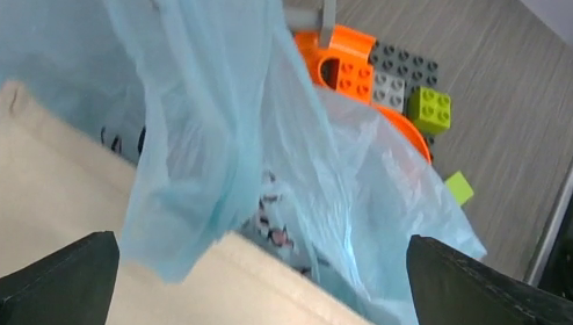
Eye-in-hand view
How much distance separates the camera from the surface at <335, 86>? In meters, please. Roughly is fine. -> It's 0.42 m away.
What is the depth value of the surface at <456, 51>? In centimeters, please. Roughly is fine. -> I'd say 52 cm.
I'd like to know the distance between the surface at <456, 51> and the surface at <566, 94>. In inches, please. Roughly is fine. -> Straight line: 6 in.
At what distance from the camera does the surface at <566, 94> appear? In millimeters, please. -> It's 568 mm away.
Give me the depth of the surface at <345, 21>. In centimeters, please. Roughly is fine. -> Somewhere near 48 cm.
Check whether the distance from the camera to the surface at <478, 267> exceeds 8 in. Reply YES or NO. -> NO.
